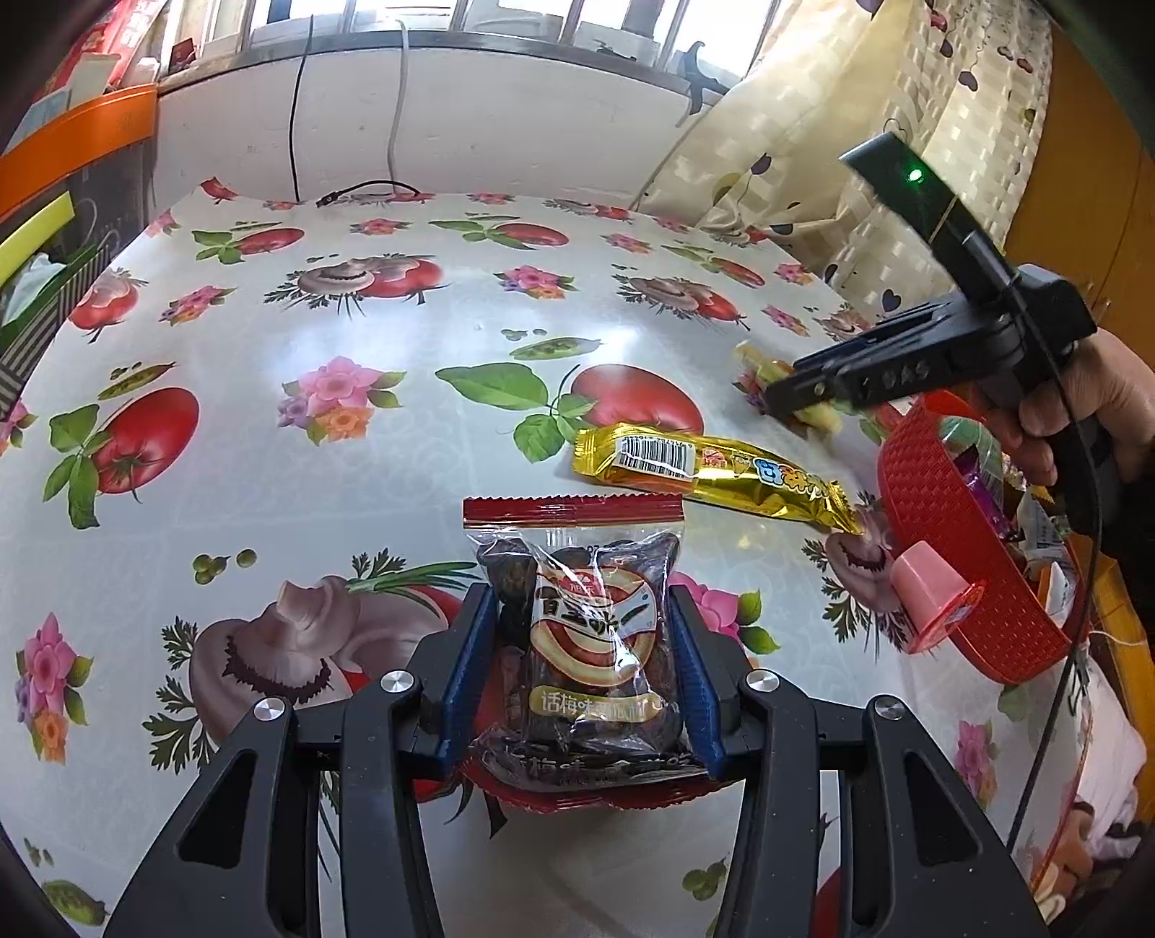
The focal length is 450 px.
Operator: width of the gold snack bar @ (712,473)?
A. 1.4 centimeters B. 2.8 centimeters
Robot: B. 2.8 centimeters
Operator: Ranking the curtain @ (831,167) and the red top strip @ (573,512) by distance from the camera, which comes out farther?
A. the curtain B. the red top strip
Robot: A. the curtain
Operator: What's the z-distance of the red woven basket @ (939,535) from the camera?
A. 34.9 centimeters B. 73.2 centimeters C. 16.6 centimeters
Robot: C. 16.6 centimeters
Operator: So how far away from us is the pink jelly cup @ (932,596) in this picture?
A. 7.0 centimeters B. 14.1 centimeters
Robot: B. 14.1 centimeters
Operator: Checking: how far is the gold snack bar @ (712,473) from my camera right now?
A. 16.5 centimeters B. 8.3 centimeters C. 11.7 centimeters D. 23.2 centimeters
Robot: A. 16.5 centimeters
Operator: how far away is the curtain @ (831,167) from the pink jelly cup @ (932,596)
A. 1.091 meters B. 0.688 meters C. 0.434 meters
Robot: B. 0.688 meters
